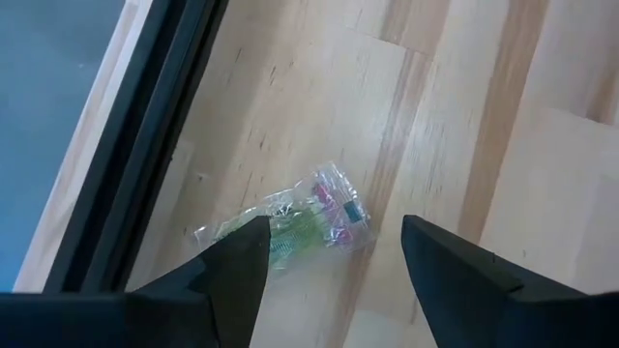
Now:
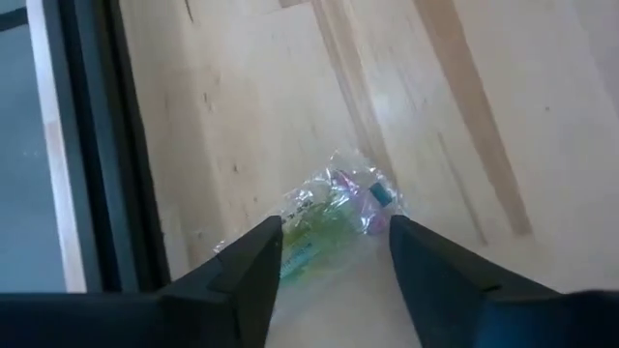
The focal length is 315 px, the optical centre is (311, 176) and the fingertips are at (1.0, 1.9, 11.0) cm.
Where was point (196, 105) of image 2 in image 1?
[262, 73]
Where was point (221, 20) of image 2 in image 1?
[326, 16]
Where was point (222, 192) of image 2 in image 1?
[240, 156]
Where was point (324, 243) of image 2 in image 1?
[297, 245]
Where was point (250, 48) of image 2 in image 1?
[333, 54]
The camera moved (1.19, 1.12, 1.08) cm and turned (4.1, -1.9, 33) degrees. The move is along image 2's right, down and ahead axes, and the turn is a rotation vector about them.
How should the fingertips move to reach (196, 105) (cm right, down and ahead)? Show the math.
Same point in image 1: (262, 73)
Lens distortion: small
Corrected for the turn = (262, 73) rotated by (-4.1, 1.9, -33) degrees = (232, 136)
Disparity in x = 232 − 196 = 36 px
Pixels from centre = 232 − 311 = -79 px
Depth = (focal length × move right − pixels from centre × move ahead) ÷ disparity = (315 × 1.19 − (-79) × 1.08) ÷ 36 = (374.85 − (-85.32)) ÷ 36 = 460.17 ÷ 36 = 12.8 cm
Right of the camera = (x − centre x) × depth ÷ focal length = (196 − 311) × 12.8 ÷ 315 = -4.7 cm
Down from the camera = (y − centre y) × depth ÷ focal length = (105 − 176) × 12.8 ÷ 315 = -2.9 cm
From the fingertips = (right, down, depth) − fingertips = (-4.7, -2.9, 12.8) − (1.0, 1.9, 11.0) = (-5.7, -4.8, 1.8) cm
Would the fingertips close on that exact spot? no
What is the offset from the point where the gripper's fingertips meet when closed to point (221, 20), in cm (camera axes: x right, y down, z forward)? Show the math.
Same point in image 1: (326, 16)
Lens distortion: small
Corrected for the turn = (326, 16) rotated by (-4.1, 1.9, -33) degrees = (255, 57)
Disparity in y = 57 − 20 = 37 px
Pixels from centre = 57 − 176 = -119 px
Depth = (focal length × move down − pixels from centre × move ahead) ÷ disparity = (315 × 1.12 − (-119) × 1.08) ÷ 37 = (352.8 − (-128.52)) ÷ 37 = 481.32 ÷ 37 = 13.0 cm
Right of the camera = (x − centre x) × depth ÷ focal length = (221 − 311) × 13.0 ÷ 315 = -3.7 cm
Down from the camera = (y − centre y) × depth ÷ focal length = (20 − 176) × 13.0 ÷ 315 = -6.4 cm
From the fingertips = (right, down, depth) − fingertips = (-3.7, -6.4, 13.0) − (1.0, 1.9, 11.0) = (-4.7, -8.3, 2.0) cm
Would the fingertips close on that exact spot? no
